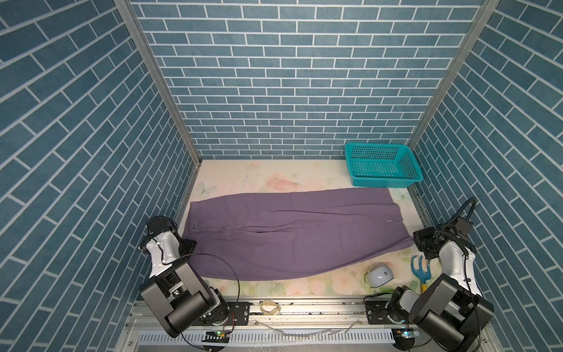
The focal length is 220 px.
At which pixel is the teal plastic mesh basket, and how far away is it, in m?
(368, 165), 1.217 m
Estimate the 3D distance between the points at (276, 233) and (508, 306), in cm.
79.8
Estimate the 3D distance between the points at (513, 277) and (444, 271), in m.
0.345
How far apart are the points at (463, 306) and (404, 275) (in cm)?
43.5
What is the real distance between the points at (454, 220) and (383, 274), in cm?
28.7
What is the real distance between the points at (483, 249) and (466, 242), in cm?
26.1
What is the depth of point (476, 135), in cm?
77.9
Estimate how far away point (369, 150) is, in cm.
119.4
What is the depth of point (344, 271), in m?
0.853
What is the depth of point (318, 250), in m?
0.910
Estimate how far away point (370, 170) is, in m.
1.194
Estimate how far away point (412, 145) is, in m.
1.169
